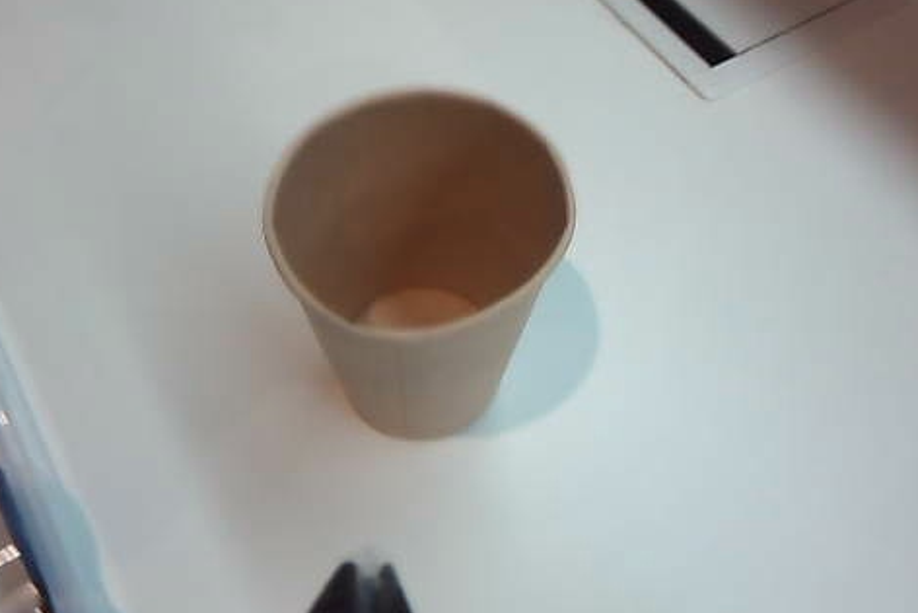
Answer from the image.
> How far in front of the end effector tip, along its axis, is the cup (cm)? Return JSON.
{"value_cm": 16.6}
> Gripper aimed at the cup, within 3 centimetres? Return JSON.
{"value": false}
